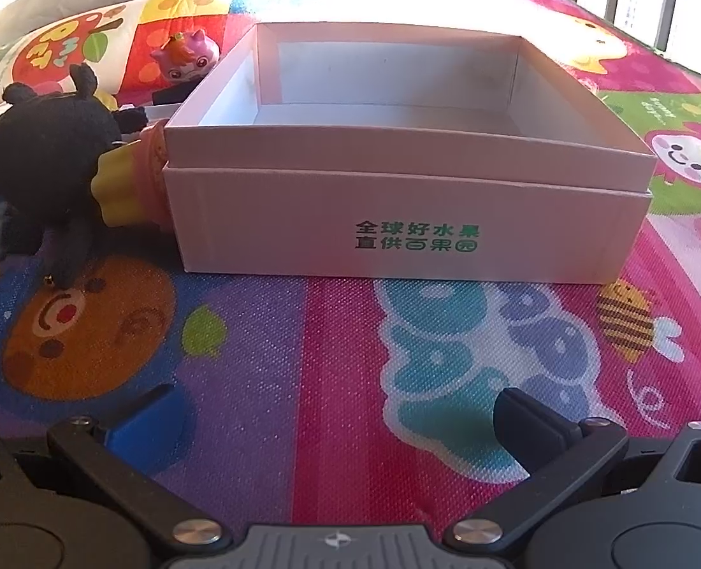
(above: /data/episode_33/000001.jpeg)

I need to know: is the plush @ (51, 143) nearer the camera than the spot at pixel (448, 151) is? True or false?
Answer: false
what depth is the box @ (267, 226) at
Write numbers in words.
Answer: eighteen centimetres
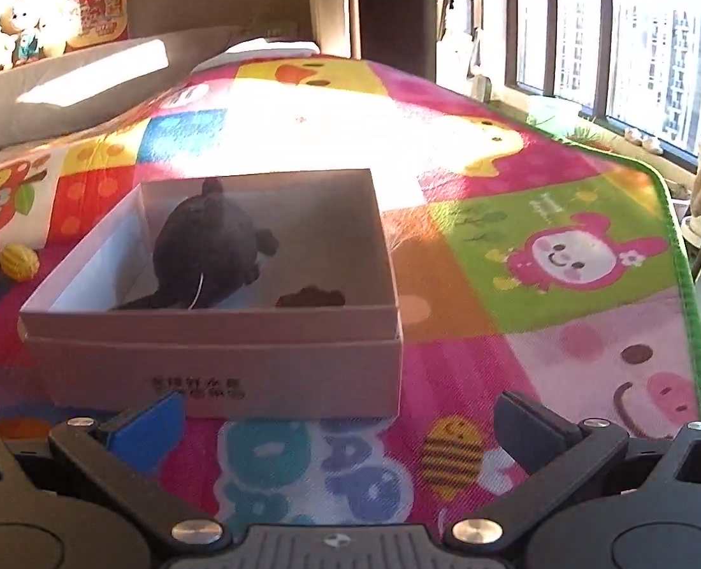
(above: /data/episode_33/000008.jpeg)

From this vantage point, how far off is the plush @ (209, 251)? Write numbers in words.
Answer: thirty-one centimetres
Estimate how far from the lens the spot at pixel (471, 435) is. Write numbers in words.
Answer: twenty-two centimetres
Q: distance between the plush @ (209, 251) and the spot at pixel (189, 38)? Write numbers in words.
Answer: one hundred twenty-six centimetres
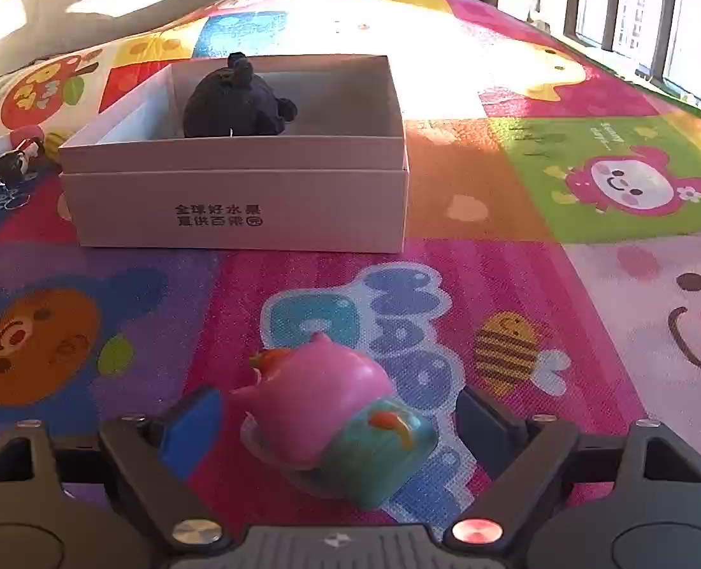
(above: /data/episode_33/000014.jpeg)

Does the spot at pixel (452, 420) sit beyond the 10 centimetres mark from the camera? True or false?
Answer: true
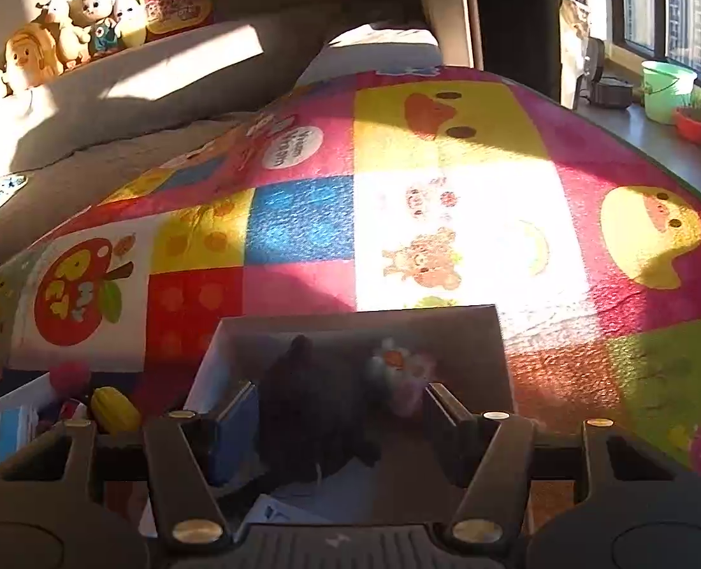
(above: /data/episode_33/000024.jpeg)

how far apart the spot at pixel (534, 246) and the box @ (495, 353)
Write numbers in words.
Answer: fourteen centimetres
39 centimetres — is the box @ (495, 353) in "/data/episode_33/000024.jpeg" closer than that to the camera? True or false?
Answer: true
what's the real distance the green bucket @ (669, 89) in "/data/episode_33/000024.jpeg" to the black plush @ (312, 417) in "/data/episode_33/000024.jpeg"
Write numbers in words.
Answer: two hundred sixty-six centimetres
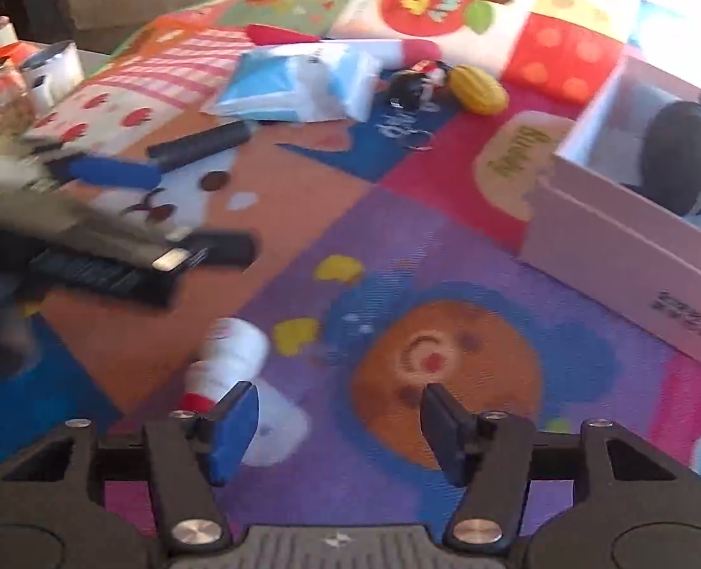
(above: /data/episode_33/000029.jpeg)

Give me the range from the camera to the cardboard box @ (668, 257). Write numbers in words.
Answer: eighteen centimetres
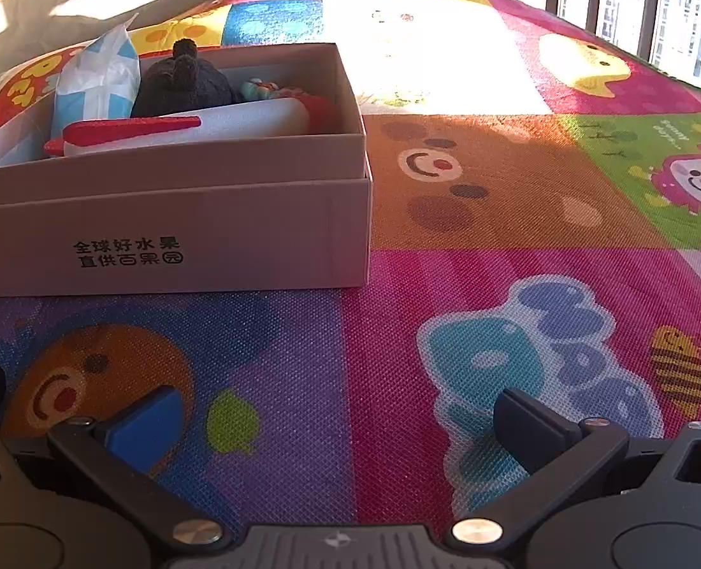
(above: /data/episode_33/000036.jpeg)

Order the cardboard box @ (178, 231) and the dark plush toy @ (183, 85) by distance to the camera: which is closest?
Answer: the cardboard box
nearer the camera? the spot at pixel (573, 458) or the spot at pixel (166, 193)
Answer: the spot at pixel (573, 458)
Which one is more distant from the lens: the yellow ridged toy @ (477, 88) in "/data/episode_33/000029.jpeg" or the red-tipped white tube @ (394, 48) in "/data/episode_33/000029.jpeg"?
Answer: the red-tipped white tube
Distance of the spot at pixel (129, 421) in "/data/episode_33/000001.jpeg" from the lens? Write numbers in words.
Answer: nine centimetres
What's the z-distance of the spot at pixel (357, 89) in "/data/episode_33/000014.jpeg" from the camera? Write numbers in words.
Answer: thirty-seven centimetres
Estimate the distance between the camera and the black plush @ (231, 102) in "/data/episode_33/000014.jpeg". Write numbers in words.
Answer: thirty centimetres
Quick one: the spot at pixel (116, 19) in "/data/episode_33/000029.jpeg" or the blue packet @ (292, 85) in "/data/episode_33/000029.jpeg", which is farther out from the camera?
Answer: the spot at pixel (116, 19) in "/data/episode_33/000029.jpeg"
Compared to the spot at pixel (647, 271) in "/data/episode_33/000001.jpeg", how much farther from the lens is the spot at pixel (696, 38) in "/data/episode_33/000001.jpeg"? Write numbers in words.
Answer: one hundred seventy-three centimetres
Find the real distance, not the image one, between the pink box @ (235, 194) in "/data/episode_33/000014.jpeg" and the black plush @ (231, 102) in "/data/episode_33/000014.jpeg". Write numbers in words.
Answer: eleven centimetres
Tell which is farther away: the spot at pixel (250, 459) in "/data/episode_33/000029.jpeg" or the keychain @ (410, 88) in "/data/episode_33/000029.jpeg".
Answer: the keychain @ (410, 88) in "/data/episode_33/000029.jpeg"
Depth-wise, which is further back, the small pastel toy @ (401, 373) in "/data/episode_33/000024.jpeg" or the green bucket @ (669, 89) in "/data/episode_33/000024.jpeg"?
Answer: the green bucket
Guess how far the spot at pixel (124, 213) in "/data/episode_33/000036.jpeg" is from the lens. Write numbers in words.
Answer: seventeen centimetres
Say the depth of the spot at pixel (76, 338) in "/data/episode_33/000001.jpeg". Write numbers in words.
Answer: seventeen centimetres
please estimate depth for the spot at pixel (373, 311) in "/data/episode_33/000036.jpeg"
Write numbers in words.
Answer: nineteen centimetres
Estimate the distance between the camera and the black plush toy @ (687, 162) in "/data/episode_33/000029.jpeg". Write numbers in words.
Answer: twenty-two centimetres
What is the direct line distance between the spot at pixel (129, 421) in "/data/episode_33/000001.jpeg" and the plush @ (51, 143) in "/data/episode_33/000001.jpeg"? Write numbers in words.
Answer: seventeen centimetres
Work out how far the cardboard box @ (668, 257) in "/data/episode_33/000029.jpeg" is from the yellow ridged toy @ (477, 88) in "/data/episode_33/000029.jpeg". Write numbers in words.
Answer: twenty-one centimetres
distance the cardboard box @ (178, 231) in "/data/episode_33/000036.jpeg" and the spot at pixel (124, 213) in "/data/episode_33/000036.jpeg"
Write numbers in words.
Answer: two centimetres
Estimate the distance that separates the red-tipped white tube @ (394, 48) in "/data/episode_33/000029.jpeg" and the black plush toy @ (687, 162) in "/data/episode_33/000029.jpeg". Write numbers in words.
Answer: twenty-six centimetres
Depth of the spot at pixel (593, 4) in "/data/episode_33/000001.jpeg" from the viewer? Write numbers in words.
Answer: two hundred eighty-three centimetres
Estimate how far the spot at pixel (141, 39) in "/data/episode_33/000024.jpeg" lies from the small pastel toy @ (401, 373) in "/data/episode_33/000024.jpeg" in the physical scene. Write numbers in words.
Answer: one hundred fifty-four centimetres
